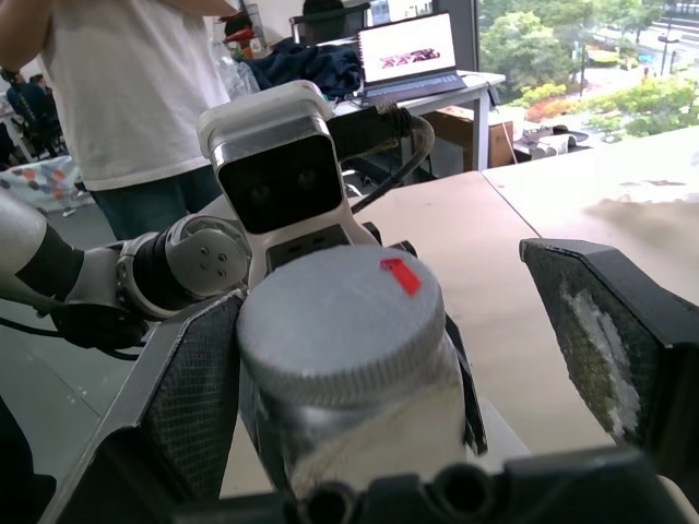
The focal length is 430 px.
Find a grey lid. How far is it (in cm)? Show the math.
Position in the image: (333, 333)
Edge pixels: (241, 351), (443, 303)
Size in the image = sqrt((443 - 241)^2 + (351 - 303)^2) = 208 px
Real size ≈ 4.3 cm
Distance = focal length * real size / size in the image = 430 * 4.3 / 208 = 8.9 cm
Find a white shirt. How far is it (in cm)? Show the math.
Position in the image: (132, 73)
Edge pixels: (56, 106), (212, 59)
Size in the image = sqrt((212 - 56)^2 + (106 - 59)^2) = 163 px
Real size ≈ 36.3 cm
Distance = focal length * real size / size in the image = 430 * 36.3 / 163 = 95.8 cm
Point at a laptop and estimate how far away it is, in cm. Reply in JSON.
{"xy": [406, 55], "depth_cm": 146.7}
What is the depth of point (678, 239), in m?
0.46
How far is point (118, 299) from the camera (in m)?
0.30
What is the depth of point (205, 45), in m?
1.01
